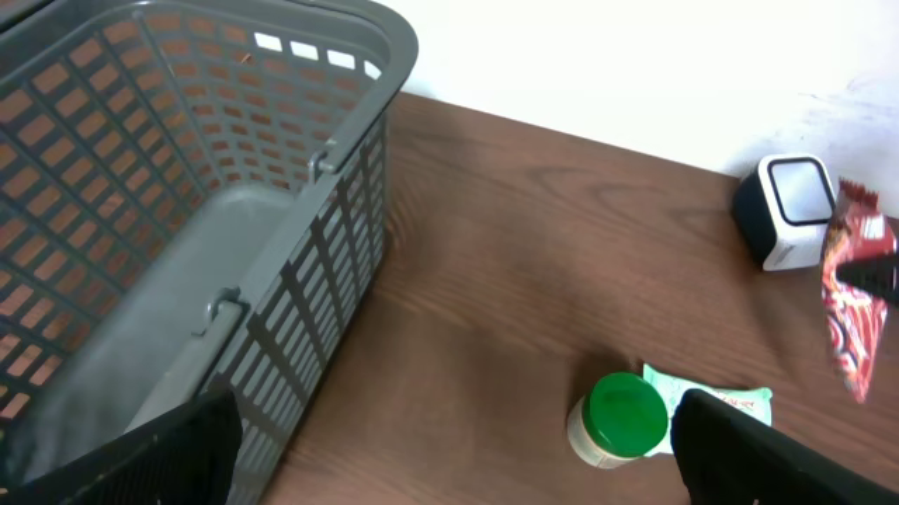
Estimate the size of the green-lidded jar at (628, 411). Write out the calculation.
True size ≈ 9.3 cm
Endpoints: (582, 458), (653, 387)
Size in the image = √((653 - 582)² + (458 - 387)²) = 100 px
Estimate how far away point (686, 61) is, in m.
0.543
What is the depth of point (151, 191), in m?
0.464
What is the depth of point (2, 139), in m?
0.336
